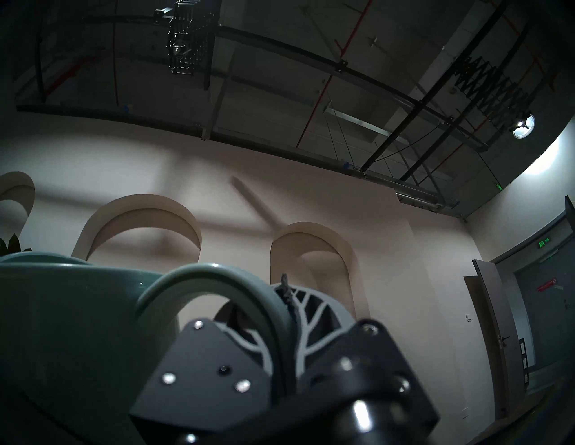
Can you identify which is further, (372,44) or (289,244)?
(372,44)

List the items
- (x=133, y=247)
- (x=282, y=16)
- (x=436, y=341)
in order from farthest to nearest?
(x=282, y=16), (x=436, y=341), (x=133, y=247)

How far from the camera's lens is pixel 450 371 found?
5.061 feet

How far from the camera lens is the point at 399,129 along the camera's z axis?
6.371 feet

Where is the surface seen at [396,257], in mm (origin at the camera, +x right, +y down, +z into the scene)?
(1107, 358, 2095)

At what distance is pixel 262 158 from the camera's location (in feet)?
7.394

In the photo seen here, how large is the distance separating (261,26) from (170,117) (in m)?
2.042

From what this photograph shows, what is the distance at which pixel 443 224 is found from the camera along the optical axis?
3275mm

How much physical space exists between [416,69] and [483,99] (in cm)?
265.0

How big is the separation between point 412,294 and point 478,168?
3.319m

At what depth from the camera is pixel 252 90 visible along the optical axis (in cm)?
337.2

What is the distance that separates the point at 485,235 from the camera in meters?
3.179

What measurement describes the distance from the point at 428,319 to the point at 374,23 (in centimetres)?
405.8

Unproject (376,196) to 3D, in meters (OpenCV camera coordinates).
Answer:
(1.116, -0.309, 2.601)

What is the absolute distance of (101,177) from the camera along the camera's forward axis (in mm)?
1486

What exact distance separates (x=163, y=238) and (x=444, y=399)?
259.6 centimetres

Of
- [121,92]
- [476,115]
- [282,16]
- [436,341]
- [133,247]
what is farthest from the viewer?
[476,115]

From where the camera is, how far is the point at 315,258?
2.001 m

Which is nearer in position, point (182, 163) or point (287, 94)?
point (182, 163)

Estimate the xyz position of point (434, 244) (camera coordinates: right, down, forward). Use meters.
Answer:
(2.076, 0.317, 2.844)

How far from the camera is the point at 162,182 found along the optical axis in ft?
5.474

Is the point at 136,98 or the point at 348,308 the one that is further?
the point at 136,98

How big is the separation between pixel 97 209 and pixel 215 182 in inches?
35.41
